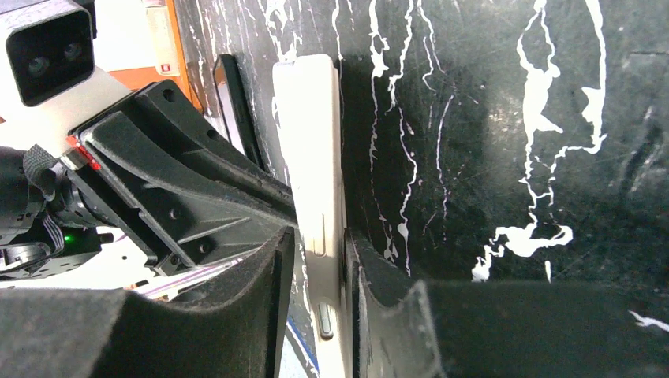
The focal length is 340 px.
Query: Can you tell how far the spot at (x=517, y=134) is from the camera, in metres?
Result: Roughly 0.089 m.
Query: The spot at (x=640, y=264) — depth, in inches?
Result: About 2.8 in.
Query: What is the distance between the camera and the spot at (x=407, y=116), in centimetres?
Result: Approximately 12.5 cm.
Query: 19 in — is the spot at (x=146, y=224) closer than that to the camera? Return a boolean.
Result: true
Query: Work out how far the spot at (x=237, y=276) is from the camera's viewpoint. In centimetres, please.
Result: It's 8.8 cm away.
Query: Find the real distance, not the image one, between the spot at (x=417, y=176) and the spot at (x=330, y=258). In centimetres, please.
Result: About 4.5 cm, straight-line.
